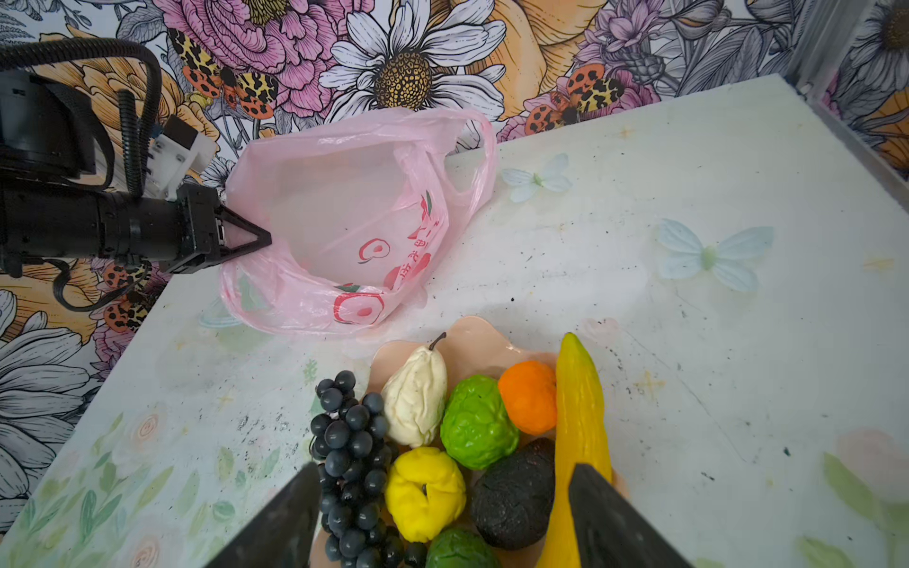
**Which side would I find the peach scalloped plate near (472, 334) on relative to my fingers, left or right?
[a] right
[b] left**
a

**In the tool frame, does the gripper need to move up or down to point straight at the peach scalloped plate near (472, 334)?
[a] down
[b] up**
a

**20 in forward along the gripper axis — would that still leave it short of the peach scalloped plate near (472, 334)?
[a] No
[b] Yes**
a

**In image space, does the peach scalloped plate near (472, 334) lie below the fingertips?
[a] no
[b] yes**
a

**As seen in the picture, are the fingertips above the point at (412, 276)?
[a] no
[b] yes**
a

